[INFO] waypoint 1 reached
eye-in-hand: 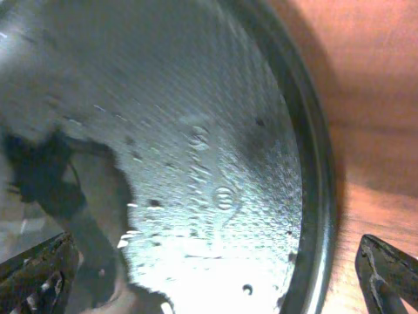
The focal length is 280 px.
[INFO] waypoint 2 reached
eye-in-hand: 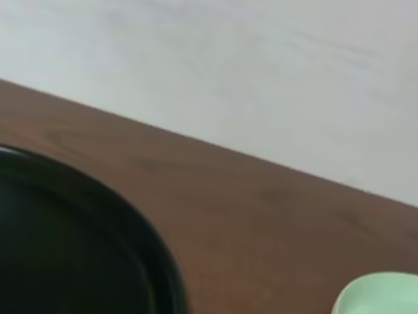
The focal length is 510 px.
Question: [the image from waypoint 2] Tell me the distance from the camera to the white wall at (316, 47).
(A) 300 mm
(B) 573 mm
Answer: (B)

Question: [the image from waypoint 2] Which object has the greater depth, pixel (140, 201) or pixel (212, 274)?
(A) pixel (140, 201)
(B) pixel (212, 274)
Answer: (A)

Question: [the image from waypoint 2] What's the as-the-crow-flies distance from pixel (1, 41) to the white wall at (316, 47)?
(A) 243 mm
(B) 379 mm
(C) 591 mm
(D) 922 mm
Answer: (B)

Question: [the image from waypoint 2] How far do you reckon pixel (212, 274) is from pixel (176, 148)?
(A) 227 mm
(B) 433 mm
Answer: (A)

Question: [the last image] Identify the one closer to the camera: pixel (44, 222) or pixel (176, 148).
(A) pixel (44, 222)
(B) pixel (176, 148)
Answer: (A)

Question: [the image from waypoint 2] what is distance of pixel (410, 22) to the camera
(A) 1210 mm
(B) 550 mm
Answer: (B)

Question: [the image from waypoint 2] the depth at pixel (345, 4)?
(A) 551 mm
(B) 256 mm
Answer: (A)

